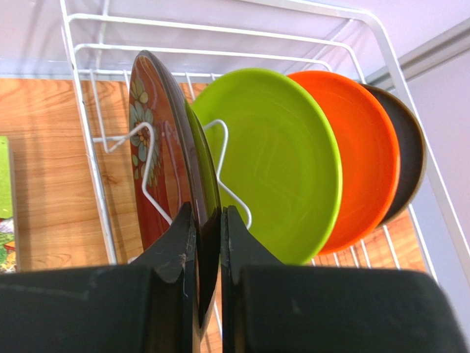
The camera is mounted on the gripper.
Would the dish rack @ (90, 70) be on the left or right hand side of a person looking over the camera's shoulder? -> Left
Using clock directions with 12 straight ahead, is the dish rack @ (90, 70) nearer 3 o'clock or 9 o'clock for someone behind the camera facing the same way? -> 9 o'clock
